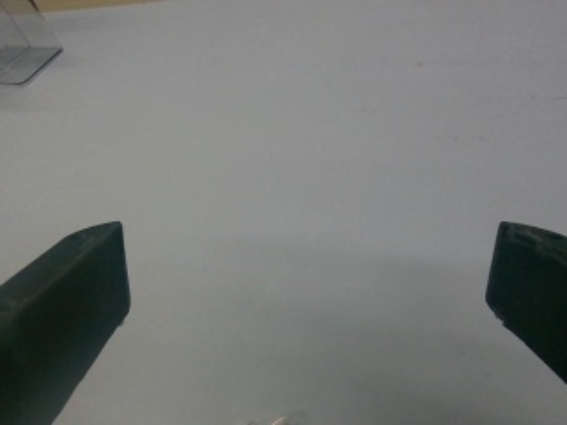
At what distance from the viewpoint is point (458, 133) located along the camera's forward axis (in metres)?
0.197

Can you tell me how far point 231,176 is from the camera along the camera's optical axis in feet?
0.686

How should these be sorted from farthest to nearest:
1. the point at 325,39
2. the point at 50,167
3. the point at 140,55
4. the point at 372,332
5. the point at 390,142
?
the point at 140,55, the point at 325,39, the point at 50,167, the point at 390,142, the point at 372,332

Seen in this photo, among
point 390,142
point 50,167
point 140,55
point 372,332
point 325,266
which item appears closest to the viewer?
point 372,332

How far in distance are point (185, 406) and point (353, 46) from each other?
235mm

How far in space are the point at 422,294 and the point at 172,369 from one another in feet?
0.335

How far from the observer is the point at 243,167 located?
0.211 metres

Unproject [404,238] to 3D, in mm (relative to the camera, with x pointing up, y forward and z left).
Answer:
(-11, 167, -52)

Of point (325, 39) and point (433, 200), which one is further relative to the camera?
point (325, 39)

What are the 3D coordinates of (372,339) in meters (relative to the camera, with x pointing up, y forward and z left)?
(-0.047, 0.144, -0.033)

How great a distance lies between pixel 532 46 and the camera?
0.226 metres

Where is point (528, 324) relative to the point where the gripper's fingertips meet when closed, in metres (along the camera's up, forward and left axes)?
(-0.017, -0.032, -0.045)

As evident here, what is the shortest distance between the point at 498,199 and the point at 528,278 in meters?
0.103

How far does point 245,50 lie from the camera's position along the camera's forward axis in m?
0.287

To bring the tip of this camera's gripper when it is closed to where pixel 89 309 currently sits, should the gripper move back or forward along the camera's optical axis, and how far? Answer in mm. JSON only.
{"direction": "back", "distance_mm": 39}

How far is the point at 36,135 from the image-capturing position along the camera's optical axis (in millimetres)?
277

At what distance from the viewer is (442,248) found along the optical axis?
0.161 m

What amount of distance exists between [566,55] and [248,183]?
0.618 feet

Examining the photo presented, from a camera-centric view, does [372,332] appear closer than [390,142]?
Yes

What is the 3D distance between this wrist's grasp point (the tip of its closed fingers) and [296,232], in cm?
6.6

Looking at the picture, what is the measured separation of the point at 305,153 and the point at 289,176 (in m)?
0.018

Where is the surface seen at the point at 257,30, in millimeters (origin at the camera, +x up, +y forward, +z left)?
(143, 301, 20)

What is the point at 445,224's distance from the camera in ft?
0.548

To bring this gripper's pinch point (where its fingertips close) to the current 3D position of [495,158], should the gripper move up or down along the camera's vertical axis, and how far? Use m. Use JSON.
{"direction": "up", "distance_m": 0.032}

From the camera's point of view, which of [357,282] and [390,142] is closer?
[357,282]

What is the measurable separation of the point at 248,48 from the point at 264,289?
0.199 meters

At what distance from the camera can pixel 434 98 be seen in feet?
0.706
